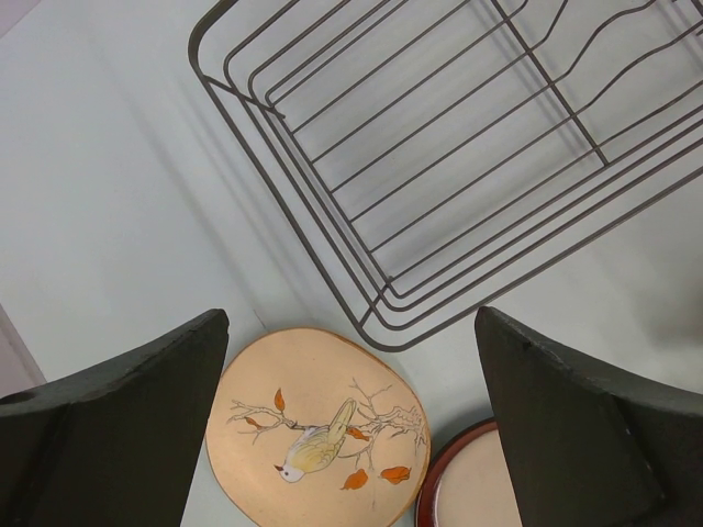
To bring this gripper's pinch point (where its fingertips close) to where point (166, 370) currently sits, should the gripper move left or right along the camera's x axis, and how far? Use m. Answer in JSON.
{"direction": "left", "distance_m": 0.043}

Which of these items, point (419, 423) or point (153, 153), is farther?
point (153, 153)

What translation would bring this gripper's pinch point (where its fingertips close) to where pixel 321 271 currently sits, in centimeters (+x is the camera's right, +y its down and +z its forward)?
(-2.8, -1.4, 23.5)

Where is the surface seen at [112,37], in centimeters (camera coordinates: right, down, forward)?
(-23.2, -21.9, 40.6)

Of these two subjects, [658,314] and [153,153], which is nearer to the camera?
[658,314]

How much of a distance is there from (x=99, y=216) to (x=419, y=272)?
31.8cm

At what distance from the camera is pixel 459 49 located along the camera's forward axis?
0.356 meters

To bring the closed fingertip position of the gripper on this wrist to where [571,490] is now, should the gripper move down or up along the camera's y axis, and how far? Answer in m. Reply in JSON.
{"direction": "down", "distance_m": 0.026}

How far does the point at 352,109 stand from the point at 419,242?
130 millimetres

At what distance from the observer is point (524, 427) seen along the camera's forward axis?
10.6 cm

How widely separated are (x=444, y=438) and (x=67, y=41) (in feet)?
1.707

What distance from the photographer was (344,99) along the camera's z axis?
1.226 feet

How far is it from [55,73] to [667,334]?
607mm

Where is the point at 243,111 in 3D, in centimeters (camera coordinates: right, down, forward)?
(-10.2, -14.2, 39.0)

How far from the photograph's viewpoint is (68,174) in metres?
0.425

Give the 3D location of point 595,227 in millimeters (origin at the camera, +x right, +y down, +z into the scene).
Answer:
(197, -32, 349)

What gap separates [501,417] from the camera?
12.4 centimetres

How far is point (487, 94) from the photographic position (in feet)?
1.162

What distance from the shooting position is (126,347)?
430 mm

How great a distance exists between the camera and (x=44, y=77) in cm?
42.1

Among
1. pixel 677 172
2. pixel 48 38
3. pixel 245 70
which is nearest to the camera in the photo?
pixel 677 172

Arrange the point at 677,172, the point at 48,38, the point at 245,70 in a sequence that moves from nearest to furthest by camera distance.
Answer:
the point at 677,172
the point at 245,70
the point at 48,38

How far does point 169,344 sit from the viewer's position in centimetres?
10.8

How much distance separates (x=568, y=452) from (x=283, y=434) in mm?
356

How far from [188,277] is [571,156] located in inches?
14.07

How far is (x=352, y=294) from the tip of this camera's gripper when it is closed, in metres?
0.239

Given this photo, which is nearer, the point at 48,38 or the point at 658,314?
the point at 658,314
